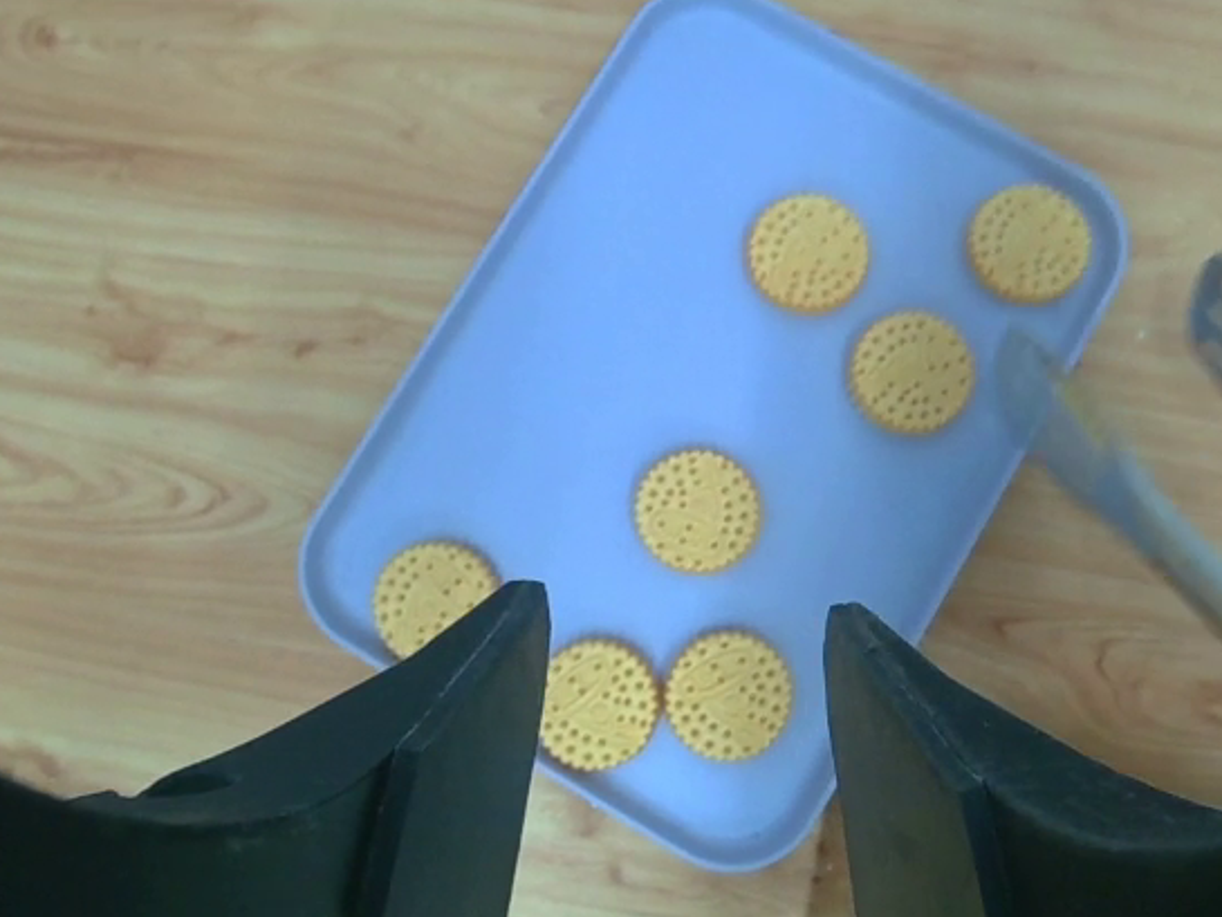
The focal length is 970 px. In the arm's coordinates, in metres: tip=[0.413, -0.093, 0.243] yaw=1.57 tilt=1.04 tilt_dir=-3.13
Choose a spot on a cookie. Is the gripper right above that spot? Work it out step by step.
Cookie: at (806, 234)
Going straight down, the gripper lands at: (693, 645)
Error right in the image ~ 0.041 m
Error up in the image ~ 0.162 m
Image right, in the arm's axes = (cos(yaw), sin(yaw)) = (cos(1.57), sin(1.57)) = (0.001, 1.000)
Image up, in the arm's axes = (-sin(yaw), cos(yaw)) = (-1.000, 0.001)
Move = error right * image right + error up * image up = 0.041 * (0.001, 1.000) + 0.162 * (-1.000, 0.001) = (-0.162, 0.041) m
New position = tip + move = (0.413, -0.093) + (-0.162, 0.041) = (0.251, -0.052) m
Length of the move = sqrt((-0.162)**2 + 0.041**2) = 0.167 m
Lined up (within 0.02 m)? 0.167 >= 0.02, so no
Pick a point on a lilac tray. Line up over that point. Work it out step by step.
Lilac tray: at (608, 357)
Going straight down, the gripper lands at: (693, 645)
Error right in the image ~ -0.037 m
Error up in the image ~ 0.112 m
Image right, in the arm's axes = (cos(yaw), sin(yaw)) = (cos(1.57), sin(1.57)) = (0.001, 1.000)
Image up, in the arm's axes = (-sin(yaw), cos(yaw)) = (-1.000, 0.001)
Move = error right * image right + error up * image up = -0.037 * (0.001, 1.000) + 0.112 * (-1.000, 0.001) = (-0.112, -0.037) m
New position = tip + move = (0.413, -0.093) + (-0.112, -0.037) = (0.301, -0.130) m
Length of the move = sqrt((-0.112)**2 + (-0.037)**2) = 0.118 m
Lined up before the move (within 0.02 m)? 0.118 >= 0.02, so no
